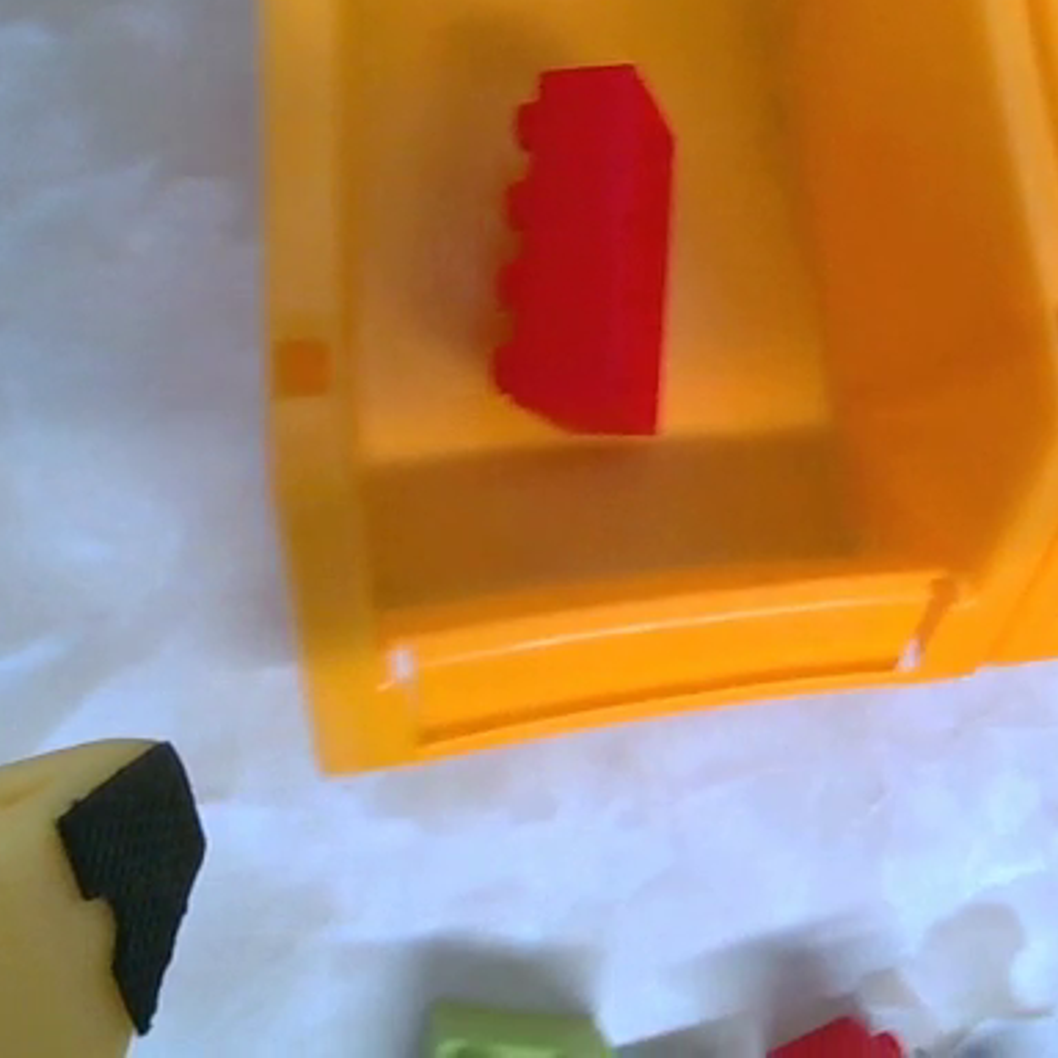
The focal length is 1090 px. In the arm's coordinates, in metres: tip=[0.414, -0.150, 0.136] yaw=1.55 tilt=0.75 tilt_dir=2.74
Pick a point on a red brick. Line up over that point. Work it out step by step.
Red brick: at (585, 249)
Spot straight below the gripper: (499, 733)
Gap right in the picture ~ 0.010 m
Gap up in the picture ~ 0.083 m
Picture right, in the arm's axes = (cos(yaw), sin(yaw)) = (cos(1.55), sin(1.55)) = (0.021, 1.000)
Picture up, in the arm's axes = (-sin(yaw), cos(yaw)) = (-1.000, 0.021)
Move = gap right * picture right + gap up * picture up = 0.010 * (0.021, 1.000) + 0.083 * (-1.000, 0.021) = (-0.083, 0.012) m
Target = tip + move = (0.414, -0.150) + (-0.083, 0.012) = (0.331, -0.138) m
Distance to move = sqrt((-0.083)**2 + 0.012**2) = 0.084 m
Already lined up (within 0.02 m)? 0.084 >= 0.02, so no
